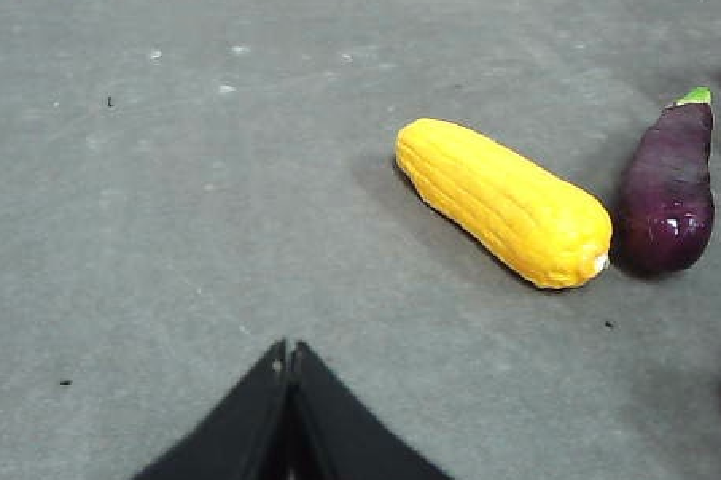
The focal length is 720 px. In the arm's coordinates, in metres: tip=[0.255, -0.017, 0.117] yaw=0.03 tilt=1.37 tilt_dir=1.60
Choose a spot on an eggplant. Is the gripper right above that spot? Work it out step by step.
Eggplant: pixel (667, 181)
Going straight down, the gripper lands: below the picture
Offset right in the picture ≈ 0.169 m
Offset up in the picture ≈ 0.187 m
Picture right, in the arm's axes = (cos(yaw), sin(yaw)) = (cos(0.03), sin(0.03)) = (1.000, 0.030)
Picture up, in the arm's axes = (-sin(yaw), cos(yaw)) = (-0.030, 1.000)
Move = offset right × picture right + offset up × picture up = 0.169 × (1.000, 0.030) + 0.187 × (-0.030, 1.000) = (0.163, 0.192) m
Target = tip + move = (0.255, -0.017) + (0.163, 0.192) = (0.418, 0.175) m
Distance to move = √(0.163² + 0.192²) = 0.252 m
Lined up (within 0.02 m)? 0.252 ≥ 0.02, so no
